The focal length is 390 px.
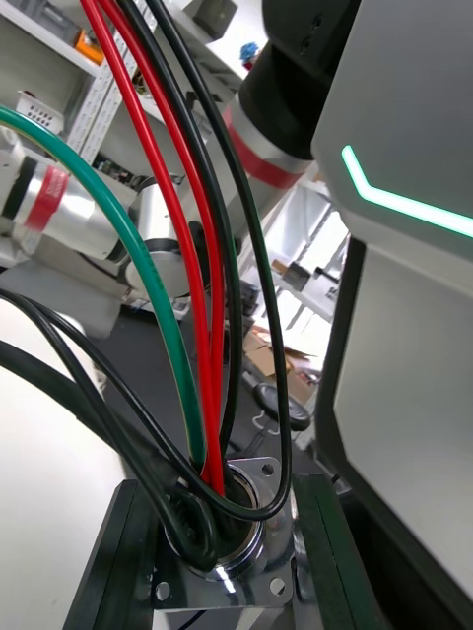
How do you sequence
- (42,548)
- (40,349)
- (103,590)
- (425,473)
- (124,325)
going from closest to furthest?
(103,590)
(425,473)
(42,548)
(40,349)
(124,325)

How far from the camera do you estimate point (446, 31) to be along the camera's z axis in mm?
110

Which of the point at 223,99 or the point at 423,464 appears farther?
the point at 223,99

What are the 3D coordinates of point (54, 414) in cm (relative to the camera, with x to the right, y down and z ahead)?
(-27.8, 15.8, 59.9)

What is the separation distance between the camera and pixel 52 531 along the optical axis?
434mm

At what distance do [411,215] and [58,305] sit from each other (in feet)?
5.27

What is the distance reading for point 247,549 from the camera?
90mm

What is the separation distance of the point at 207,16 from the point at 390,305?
8.035 feet

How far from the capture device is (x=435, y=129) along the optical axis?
4.47 inches

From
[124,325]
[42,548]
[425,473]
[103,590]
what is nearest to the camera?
[103,590]

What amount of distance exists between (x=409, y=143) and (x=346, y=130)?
30mm

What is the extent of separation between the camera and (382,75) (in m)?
0.13

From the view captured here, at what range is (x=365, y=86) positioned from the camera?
0.442ft

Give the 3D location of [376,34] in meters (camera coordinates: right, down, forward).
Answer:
(0.049, -0.095, 0.130)

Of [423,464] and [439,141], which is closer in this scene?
[439,141]

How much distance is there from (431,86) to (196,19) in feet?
8.23

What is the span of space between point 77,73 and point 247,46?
1.11 m

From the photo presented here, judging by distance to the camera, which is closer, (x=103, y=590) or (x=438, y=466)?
(x=103, y=590)

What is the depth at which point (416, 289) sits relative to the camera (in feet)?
0.43

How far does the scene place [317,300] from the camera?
120.93 inches

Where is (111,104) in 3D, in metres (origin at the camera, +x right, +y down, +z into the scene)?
(-0.685, -1.182, 2.166)

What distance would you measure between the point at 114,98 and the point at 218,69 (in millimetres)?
784

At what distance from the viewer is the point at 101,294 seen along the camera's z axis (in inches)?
73.62
